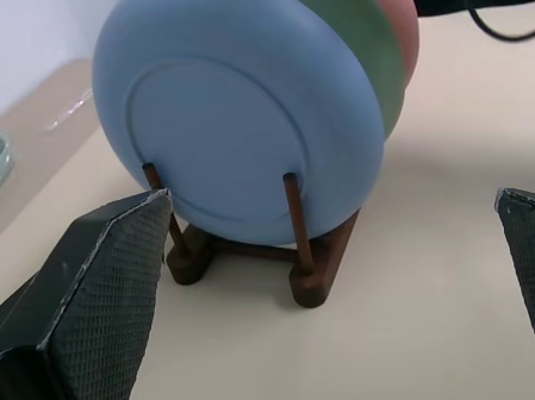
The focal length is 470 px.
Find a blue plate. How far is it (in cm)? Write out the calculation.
Position in the image: (225, 85)
Edge pixels: (114, 8), (360, 204)
Size in the image = √((360 - 114)² + (204 - 8)²) = 315 px
Actual size ≈ 17.5 cm
Depth = focal length × actual size / size in the image = 470 × 17.5 / 315 = 26.1 cm
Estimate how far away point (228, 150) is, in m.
0.266
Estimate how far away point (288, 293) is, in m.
0.306
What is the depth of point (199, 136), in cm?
26.7
